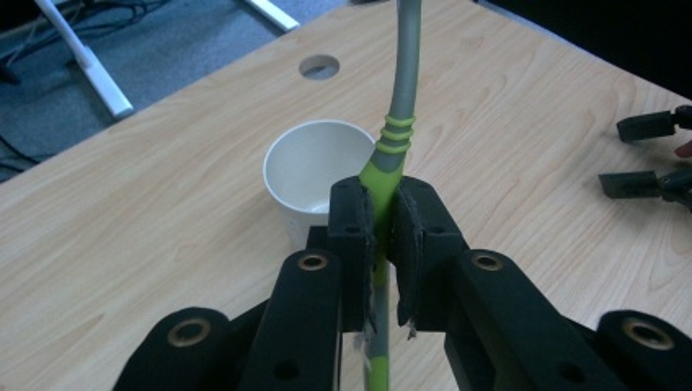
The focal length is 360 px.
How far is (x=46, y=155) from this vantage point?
3.832ft

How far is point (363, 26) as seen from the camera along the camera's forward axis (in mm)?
471

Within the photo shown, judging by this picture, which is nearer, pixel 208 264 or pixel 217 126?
pixel 208 264

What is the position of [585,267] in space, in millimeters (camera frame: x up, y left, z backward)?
(-58, -192, -283)

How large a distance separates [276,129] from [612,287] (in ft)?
1.085

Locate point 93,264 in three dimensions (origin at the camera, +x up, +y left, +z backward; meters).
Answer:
(-0.058, 0.213, -0.297)

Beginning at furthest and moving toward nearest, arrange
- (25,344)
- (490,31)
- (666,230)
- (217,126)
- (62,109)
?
(62,109) > (490,31) > (217,126) > (666,230) > (25,344)

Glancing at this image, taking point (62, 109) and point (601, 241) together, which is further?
point (62, 109)

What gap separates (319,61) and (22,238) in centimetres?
35.5

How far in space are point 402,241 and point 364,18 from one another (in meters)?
0.466

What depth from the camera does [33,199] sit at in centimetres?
33.5

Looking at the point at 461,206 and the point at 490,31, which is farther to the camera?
the point at 490,31

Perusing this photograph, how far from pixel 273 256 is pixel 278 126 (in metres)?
0.150

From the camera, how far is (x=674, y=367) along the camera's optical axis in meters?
0.051

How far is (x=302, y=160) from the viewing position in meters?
0.261

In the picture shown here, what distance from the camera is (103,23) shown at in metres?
1.528

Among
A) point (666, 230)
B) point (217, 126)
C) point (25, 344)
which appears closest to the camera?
point (25, 344)

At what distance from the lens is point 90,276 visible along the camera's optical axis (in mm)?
291

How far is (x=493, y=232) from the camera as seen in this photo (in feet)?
0.990

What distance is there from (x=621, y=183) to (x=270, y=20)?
4.894 feet

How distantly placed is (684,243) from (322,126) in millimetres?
314

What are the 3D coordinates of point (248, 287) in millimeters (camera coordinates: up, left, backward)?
(-73, 77, -282)

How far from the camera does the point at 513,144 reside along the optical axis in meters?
0.355
